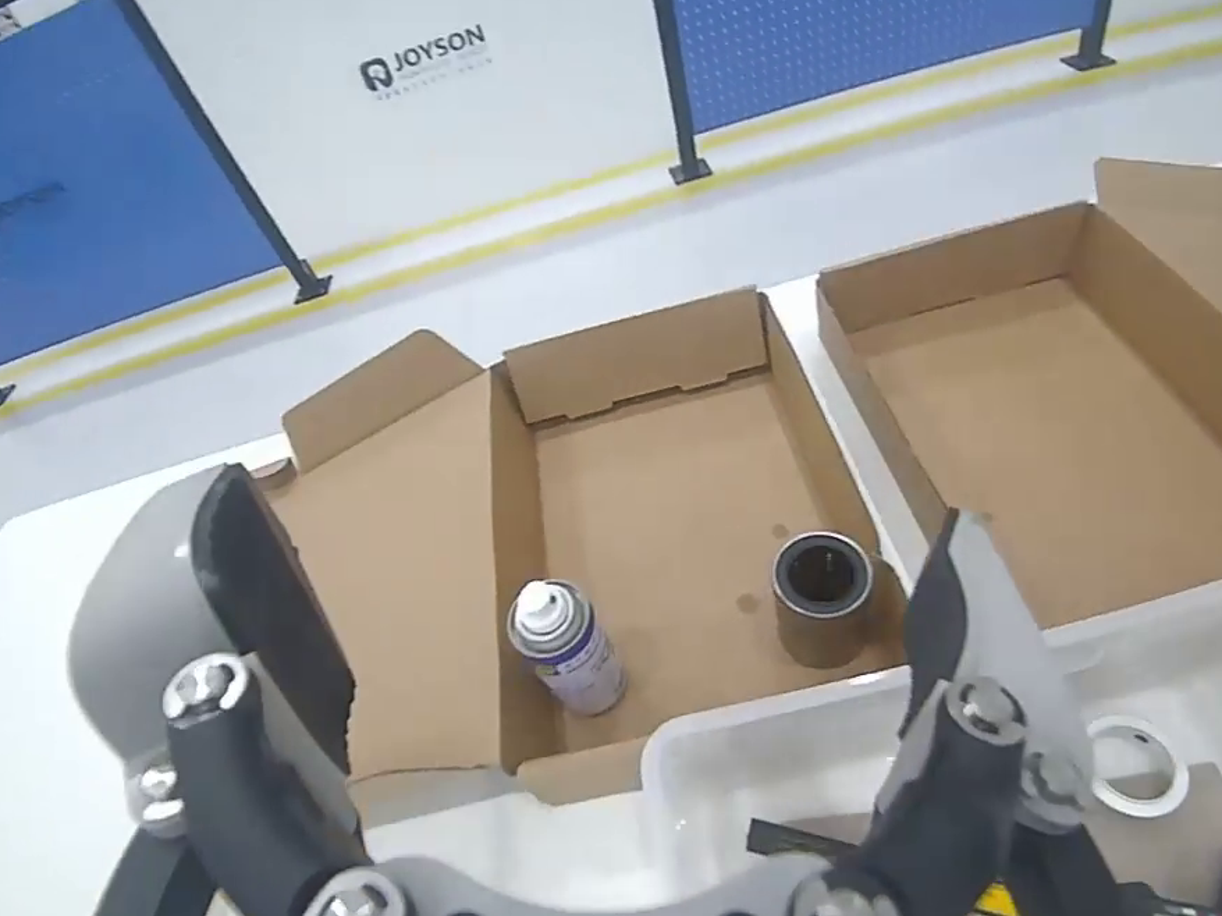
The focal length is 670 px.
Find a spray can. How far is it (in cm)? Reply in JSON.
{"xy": [565, 654], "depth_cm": 33.5}
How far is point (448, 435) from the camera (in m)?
0.50
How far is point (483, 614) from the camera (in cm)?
38.7
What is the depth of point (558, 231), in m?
2.29
